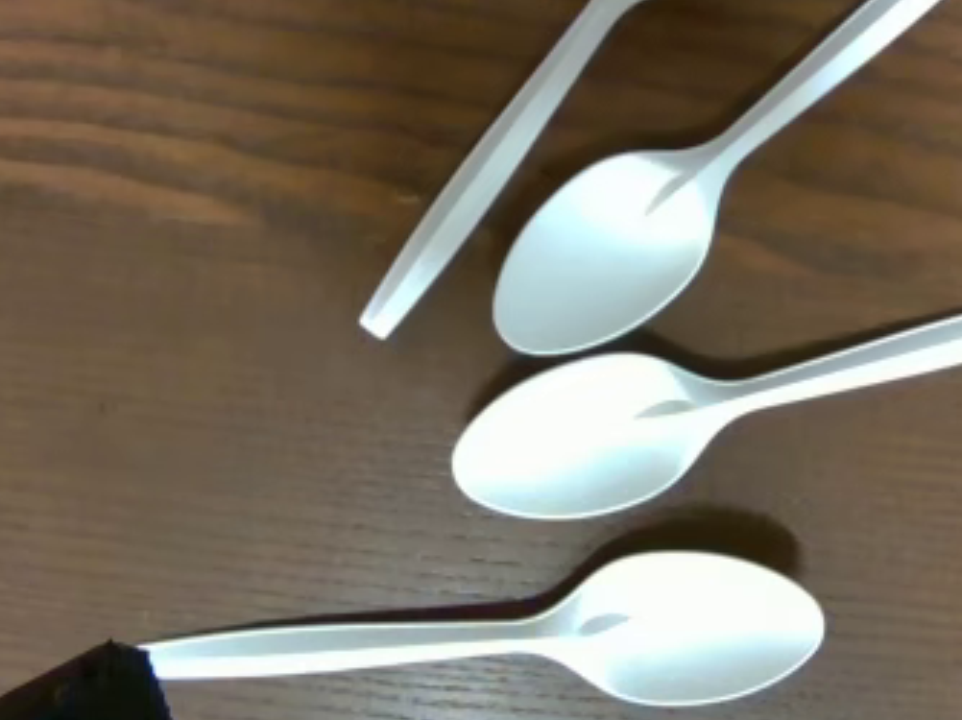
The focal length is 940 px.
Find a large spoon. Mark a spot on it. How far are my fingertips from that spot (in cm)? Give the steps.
Where the fingertips would meet: pixel (580, 698), depth ≈ 9.5 cm
Large spoon: pixel (681, 629), depth ≈ 22.4 cm
Forward = object depth - fingertip depth = 22.4 - 9.5 = 12.9 cm
Right of the fingertips ≈ 2.3 cm
Down from the fingertips ≈ 2.9 cm
Straight-line distance = √(forward² + right² + down²) = √(12.9² + 2.3² + 2.9²) = 13.4 cm
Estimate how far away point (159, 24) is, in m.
0.23
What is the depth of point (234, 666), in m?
0.23
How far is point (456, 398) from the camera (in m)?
0.23
